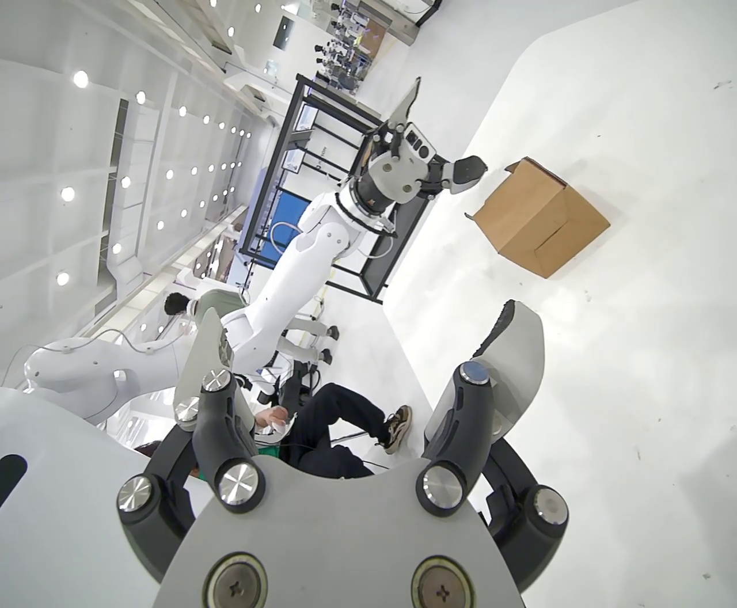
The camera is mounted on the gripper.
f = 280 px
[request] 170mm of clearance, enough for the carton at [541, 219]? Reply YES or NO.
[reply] YES
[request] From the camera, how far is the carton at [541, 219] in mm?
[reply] 268
